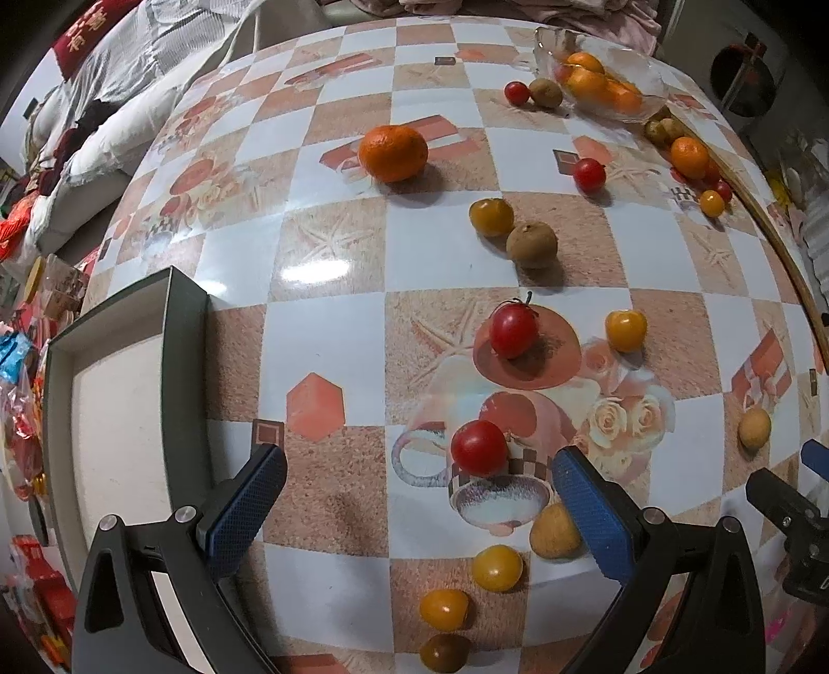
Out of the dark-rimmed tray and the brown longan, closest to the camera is the brown longan.
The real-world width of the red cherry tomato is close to 22 millimetres.
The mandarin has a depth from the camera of 144 millimetres.
